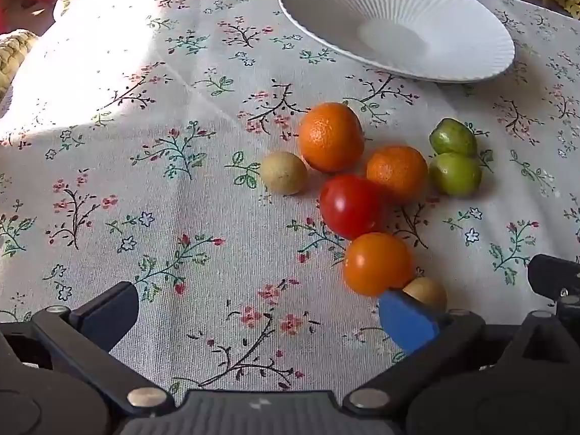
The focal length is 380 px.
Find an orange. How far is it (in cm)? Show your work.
Location: (330, 134)
Opposite edges: (299, 144), (362, 131)
Size in pixels = √((362 − 299)² + (144 − 131)²) = 64 px
True size ≈ 3.7 cm
Distance from the camera = focal length × true size ÷ size in pixels = 380 × 3.7 ÷ 64 = 22.0 cm
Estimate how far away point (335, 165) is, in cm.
21.3
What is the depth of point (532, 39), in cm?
33.7
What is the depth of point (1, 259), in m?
0.193
